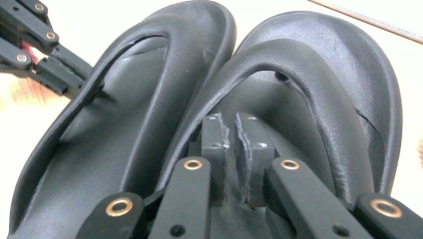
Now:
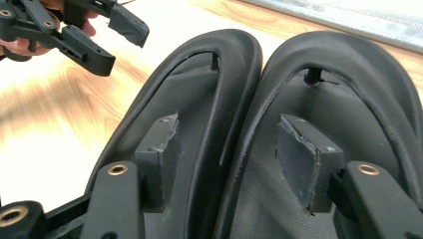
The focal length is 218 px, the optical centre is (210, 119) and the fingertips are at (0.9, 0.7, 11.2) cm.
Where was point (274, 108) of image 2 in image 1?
[234, 105]
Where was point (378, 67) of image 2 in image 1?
[363, 64]
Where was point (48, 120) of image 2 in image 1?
out of view
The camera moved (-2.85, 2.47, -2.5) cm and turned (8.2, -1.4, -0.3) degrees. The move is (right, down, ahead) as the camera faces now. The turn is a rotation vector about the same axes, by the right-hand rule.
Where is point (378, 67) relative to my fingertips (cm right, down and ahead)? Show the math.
Same point in image 1: (363, 64)
Lens distortion: small
With the camera's turn undone = (363, 64) rotated by (-8.2, 1.4, 0.3) degrees = (367, 96)
Shift in y = 96 − 67 = 29 px
Pixels from centre = 96 − 119 = -23 px
Depth = (focal length × move down − pixels from centre × move ahead) / shift = (218 × 2.47 − (-23) × (-2.5)) / 29 = (538.46 − 57.5) / 29 = 480.96 / 29 = 16.6 cm
Right of the camera = (x − centre x) × depth / focal length = (378 − 210) × 16.6 / 218 = 12.8 cm
Down from the camera = (y − centre y) × depth / focal length = (67 − 119) × 16.6 / 218 = -4.0 cm
From the fingertips = (right, down, depth) − fingertips = (12.8, -4.0, 16.6) − (0.9, 0.7, 11.2) = (11.9, -4.7, 5.4) cm
Between the fingers? no
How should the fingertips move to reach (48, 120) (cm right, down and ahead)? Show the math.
Same point in image 1: out of view, so can't triangulate
Estimated depth ≈ 26.4 cm
Right of the camera ≈ -19.9 cm
Down from the camera ≈ 0.2 cm
From the fingertips = (right, down, depth) − fingertips = (-19.9, 0.2, 26.4) − (0.9, 0.7, 11.2) = (-20.8, -0.5, 15.2) cm
Between the fingers? no
